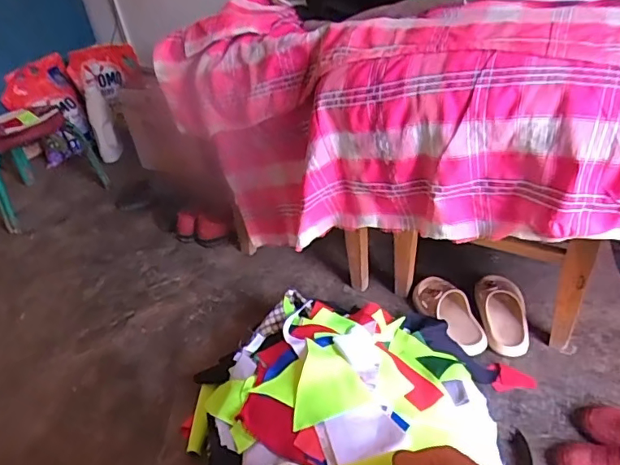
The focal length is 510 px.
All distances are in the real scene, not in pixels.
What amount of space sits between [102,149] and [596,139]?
1.707 meters

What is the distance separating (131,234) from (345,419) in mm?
960

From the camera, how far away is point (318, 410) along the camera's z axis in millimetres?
855

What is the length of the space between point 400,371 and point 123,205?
1.138 m

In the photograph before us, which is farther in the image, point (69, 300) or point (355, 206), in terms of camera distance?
point (69, 300)

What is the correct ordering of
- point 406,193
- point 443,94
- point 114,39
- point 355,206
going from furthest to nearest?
1. point 114,39
2. point 355,206
3. point 406,193
4. point 443,94

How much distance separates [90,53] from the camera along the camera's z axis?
184.8 cm

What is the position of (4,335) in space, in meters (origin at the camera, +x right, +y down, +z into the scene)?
(-0.744, 0.250, 1.240)

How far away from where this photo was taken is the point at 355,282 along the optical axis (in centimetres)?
122.3

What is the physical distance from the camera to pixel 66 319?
4.188ft

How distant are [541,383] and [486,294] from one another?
203mm

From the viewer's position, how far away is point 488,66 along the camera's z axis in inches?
28.59

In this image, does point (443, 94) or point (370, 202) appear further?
point (370, 202)

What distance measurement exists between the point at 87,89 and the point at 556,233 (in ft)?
5.573

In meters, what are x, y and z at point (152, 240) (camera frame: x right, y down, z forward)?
(-0.464, 0.023, 1.500)

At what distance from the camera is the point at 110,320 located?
1.264 m

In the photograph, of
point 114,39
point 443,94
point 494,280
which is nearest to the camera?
point 443,94

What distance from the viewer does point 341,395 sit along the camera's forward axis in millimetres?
861

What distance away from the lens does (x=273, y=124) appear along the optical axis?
1070 mm

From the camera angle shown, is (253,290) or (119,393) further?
(253,290)

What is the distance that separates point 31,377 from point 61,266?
415 millimetres

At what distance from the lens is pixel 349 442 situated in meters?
0.801

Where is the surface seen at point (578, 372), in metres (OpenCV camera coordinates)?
(0.522, 0.273, 0.993)
